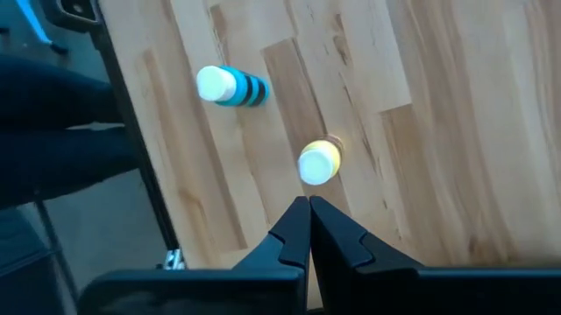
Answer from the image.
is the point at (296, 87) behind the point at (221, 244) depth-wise no
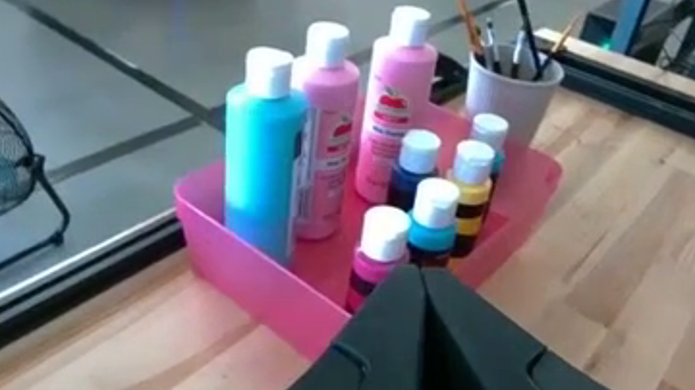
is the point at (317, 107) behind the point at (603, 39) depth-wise no
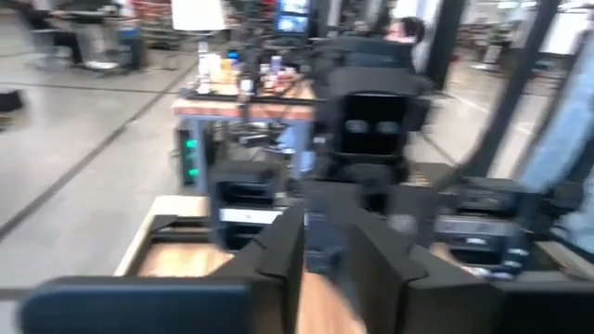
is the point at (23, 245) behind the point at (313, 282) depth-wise yes
